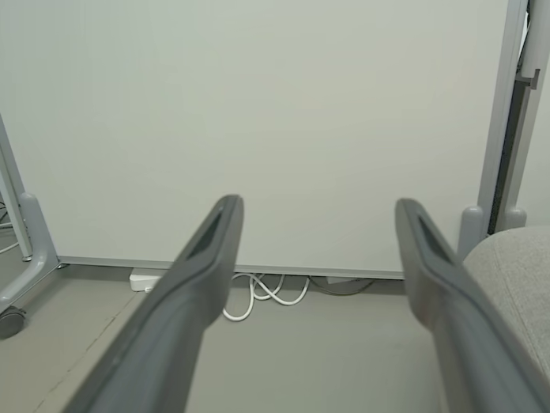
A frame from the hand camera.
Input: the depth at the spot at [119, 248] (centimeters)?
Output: Around 93.4cm.
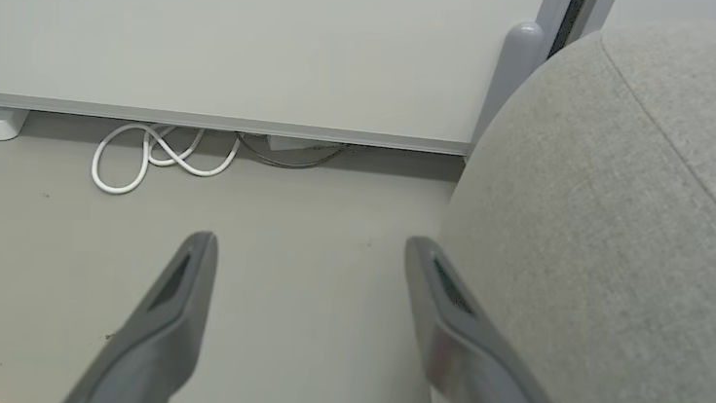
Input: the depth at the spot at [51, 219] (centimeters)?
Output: Around 55.0cm.
